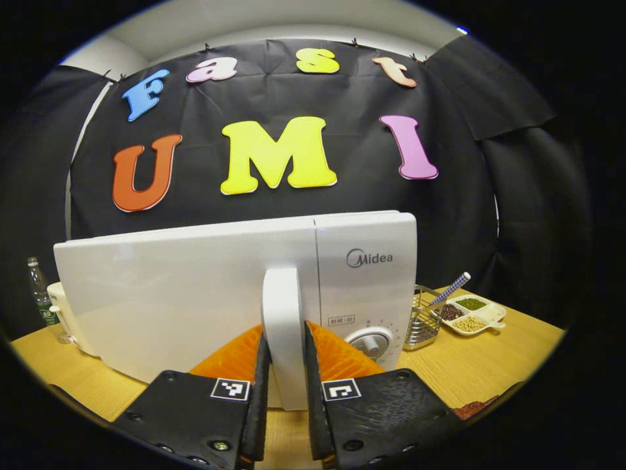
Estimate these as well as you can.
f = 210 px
**Question:** Tell me the distance from the viewpoint to the spot at pixel (400, 194).
**Answer:** 63.3 cm

**Question:** Tell me the distance from the viewpoint to the spot at pixel (399, 219).
**Answer:** 13.4 cm

**Question:** Tell me the distance from the viewpoint to the spot at pixel (361, 182).
**Answer:** 61.8 cm

**Question:** Tell me the distance from the viewpoint to the spot at pixel (450, 222).
**Answer:** 66.4 cm

**Question:** Tell me the distance from the viewpoint to the spot at pixel (362, 145).
**Answer:** 62.5 cm

**Question:** Tell me the distance from the viewpoint to the spot at pixel (251, 148).
**Answer:** 57.6 cm

**Question:** Quick one: depth of the spot at pixel (117, 284)?
**Answer:** 11.6 cm

**Question:** What distance is there between the spot at pixel (450, 222) and the spot at pixel (361, 182)?
**Answer:** 39.6 cm

